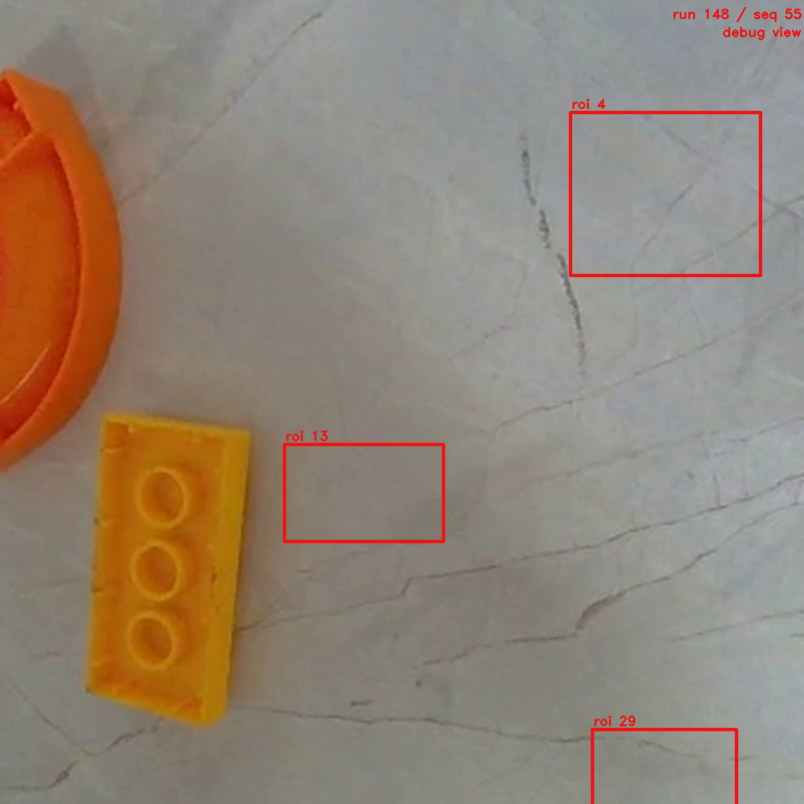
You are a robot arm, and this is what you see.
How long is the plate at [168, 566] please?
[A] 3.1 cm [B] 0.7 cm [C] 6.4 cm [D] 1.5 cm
C

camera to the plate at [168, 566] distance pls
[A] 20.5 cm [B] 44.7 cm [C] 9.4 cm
A

